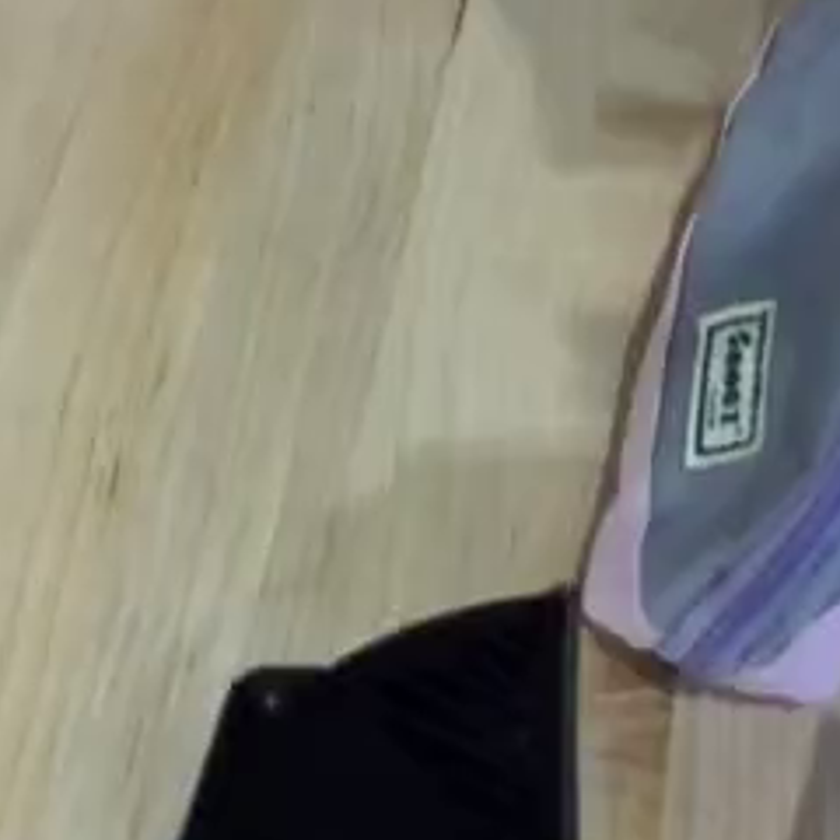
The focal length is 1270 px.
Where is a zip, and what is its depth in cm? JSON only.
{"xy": [785, 554], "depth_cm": 27.2}
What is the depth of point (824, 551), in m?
0.267
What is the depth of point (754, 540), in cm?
27.8
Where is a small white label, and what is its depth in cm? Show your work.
Location: (729, 330)
Opposite edges: (723, 463), (737, 306)
Apparent span = √((737 − 723)² + (463 − 306)²) = 158 px
Physical span ≈ 3.9 cm
Distance = focal length × physical span / apparent span = 1270 × 3.9 / 158 = 31.3 cm
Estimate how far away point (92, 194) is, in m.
0.334
